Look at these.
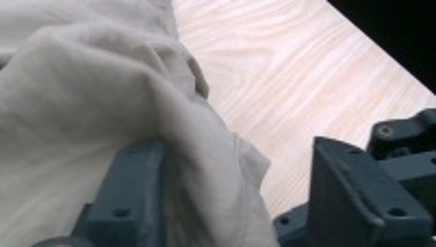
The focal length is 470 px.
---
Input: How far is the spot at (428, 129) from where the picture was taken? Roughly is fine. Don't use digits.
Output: eighteen centimetres
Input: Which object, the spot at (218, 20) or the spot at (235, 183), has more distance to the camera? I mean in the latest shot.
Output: the spot at (218, 20)
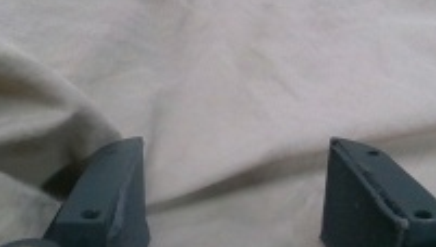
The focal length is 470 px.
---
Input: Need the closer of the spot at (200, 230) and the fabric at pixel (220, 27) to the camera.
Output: the spot at (200, 230)
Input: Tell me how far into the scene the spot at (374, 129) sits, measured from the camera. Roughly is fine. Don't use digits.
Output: fourteen centimetres
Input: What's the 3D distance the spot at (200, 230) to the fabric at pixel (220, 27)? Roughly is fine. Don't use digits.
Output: eight centimetres
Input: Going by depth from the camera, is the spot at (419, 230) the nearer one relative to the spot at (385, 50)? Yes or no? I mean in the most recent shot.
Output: yes
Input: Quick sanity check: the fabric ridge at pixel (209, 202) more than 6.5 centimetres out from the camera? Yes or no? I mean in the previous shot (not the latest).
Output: yes
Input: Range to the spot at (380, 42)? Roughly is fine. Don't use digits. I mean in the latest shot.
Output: eighteen centimetres
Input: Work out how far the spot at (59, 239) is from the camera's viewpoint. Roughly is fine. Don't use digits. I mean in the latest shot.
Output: seven centimetres
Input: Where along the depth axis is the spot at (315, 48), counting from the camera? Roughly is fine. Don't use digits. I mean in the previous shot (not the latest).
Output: forty-four centimetres
